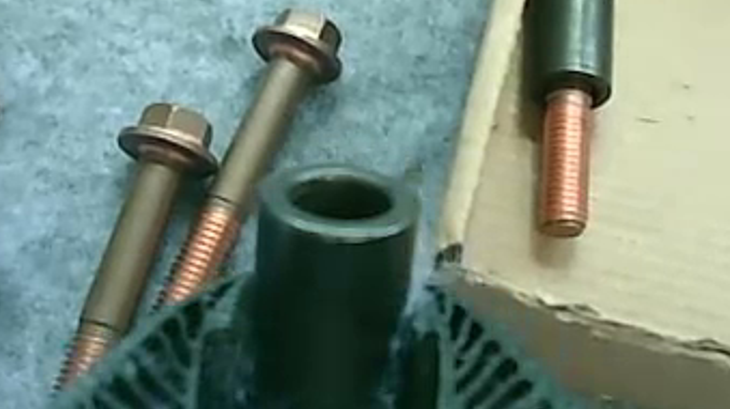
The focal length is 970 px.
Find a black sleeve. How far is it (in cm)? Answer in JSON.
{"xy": [334, 298], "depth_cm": 11.0}
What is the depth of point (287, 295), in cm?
11.1
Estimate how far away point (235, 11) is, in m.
0.227
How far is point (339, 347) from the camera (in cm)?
11.2
